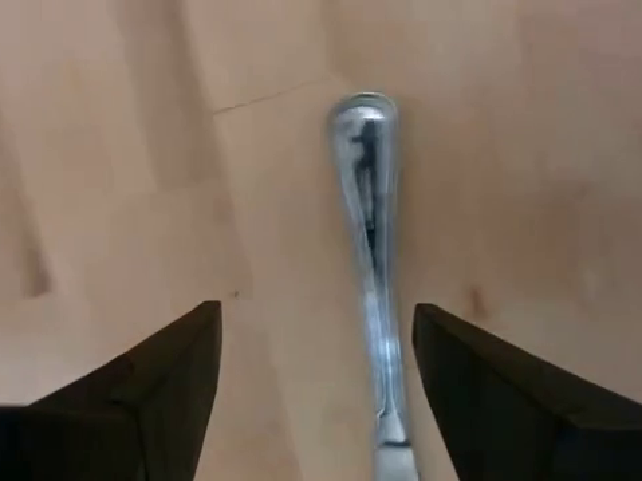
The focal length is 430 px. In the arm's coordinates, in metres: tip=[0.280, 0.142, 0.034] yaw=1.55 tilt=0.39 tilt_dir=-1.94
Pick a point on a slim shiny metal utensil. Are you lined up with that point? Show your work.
Slim shiny metal utensil: pixel (362, 126)
Where the gripper would land: (352, 274)
Error right in the picture ≈ 0.002 m
Error up in the picture ≈ 0.048 m
Picture right, in the arm's axes = (cos(yaw), sin(yaw)) = (cos(1.55), sin(1.55)) = (0.021, 1.000)
Picture up, in the arm's axes = (-sin(yaw), cos(yaw)) = (-1.000, 0.021)
Move = error right × picture right + error up × picture up = 0.002 × (0.021, 1.000) + 0.048 × (-1.000, 0.021) = (-0.048, 0.003) m
New position = tip + move = (0.280, 0.142) + (-0.048, 0.003) = (0.232, 0.145) m
Length of the move = √((-0.048)² + 0.003²) = 0.048 m
Lined up (within 0.02 m)? 0.048 ≥ 0.02, so no
